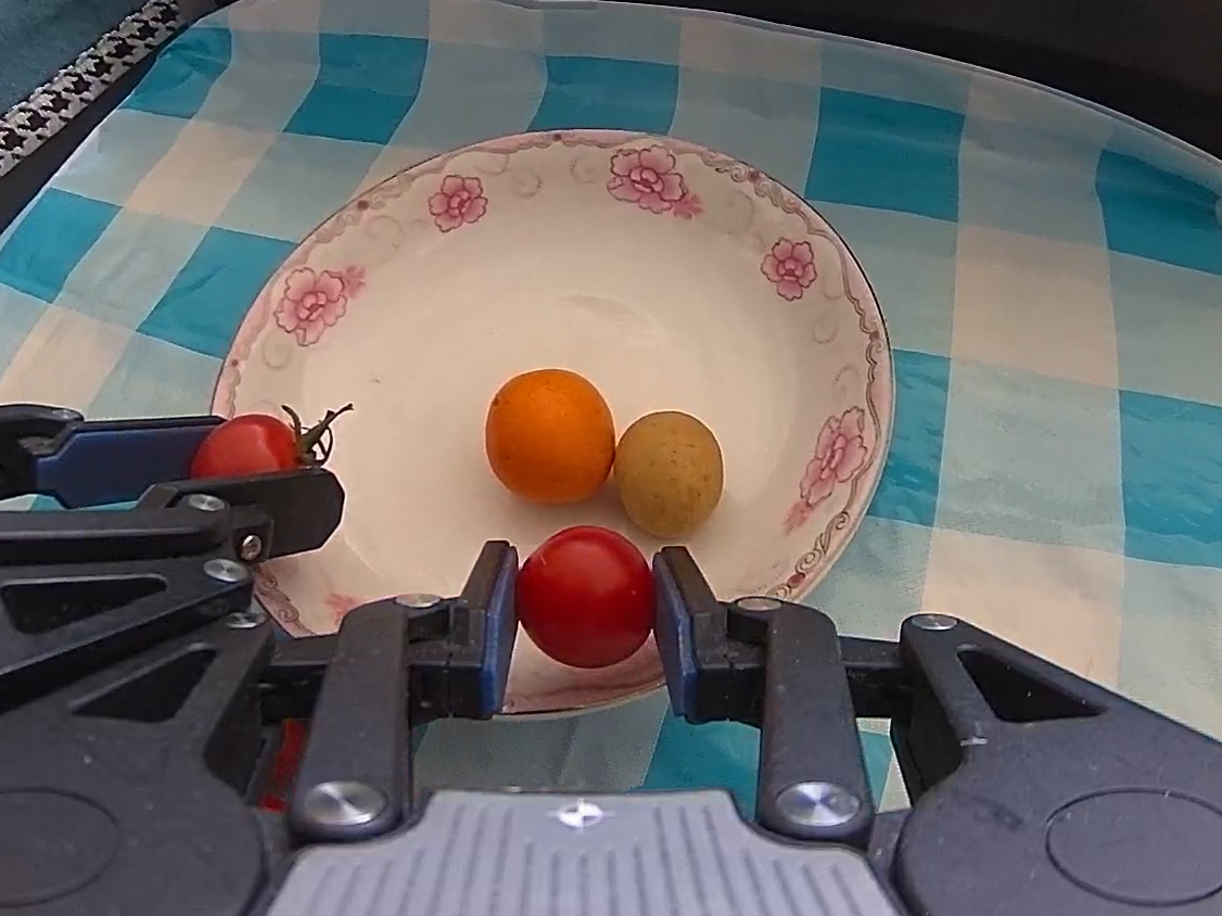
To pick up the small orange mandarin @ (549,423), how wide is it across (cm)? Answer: 3.2 cm, roughly.
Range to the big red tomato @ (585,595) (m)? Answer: Looks like 0.131 m.
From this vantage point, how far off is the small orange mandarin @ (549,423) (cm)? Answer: Approximately 19.3 cm.
